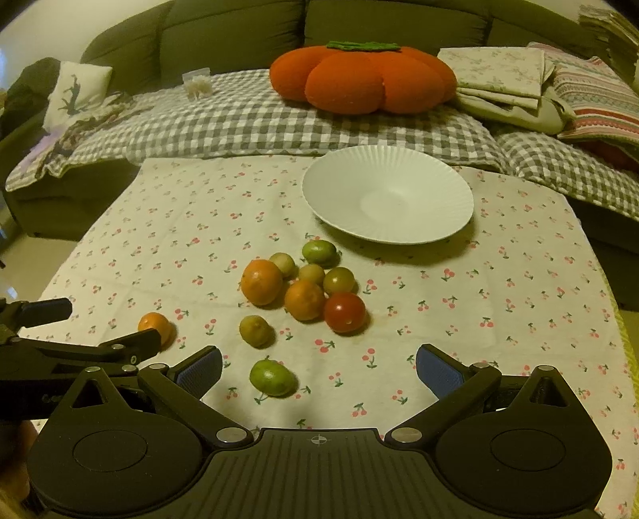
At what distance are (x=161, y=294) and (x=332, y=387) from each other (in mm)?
215

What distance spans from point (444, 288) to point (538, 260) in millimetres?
153

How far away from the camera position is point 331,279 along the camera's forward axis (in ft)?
0.92

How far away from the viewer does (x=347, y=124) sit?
47.4cm

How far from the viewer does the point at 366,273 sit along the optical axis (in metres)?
0.31

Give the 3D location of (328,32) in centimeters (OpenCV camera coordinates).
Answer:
(2.8, -73.6, 76.1)

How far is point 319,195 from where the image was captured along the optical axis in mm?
359

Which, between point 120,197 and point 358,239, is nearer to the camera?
point 358,239

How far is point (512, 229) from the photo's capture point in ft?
1.14

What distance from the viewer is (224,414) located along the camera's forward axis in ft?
0.70

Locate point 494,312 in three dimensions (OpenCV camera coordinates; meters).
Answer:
(0.179, 0.051, 0.263)

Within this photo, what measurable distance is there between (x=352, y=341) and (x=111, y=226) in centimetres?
41.3

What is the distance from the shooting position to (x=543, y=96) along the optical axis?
1.418 feet

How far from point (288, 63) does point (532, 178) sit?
46.7 cm

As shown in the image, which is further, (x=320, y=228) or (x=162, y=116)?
(x=162, y=116)

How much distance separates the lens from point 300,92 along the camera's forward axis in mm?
459

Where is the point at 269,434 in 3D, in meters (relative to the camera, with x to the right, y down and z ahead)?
(-0.011, 0.038, 0.056)

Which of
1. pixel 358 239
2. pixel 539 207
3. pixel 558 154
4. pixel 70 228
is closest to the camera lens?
pixel 358 239

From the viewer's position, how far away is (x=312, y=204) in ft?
1.09

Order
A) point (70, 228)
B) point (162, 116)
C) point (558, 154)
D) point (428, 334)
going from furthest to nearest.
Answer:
point (70, 228), point (162, 116), point (558, 154), point (428, 334)

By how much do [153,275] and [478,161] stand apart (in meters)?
0.50

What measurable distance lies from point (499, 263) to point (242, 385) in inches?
12.10
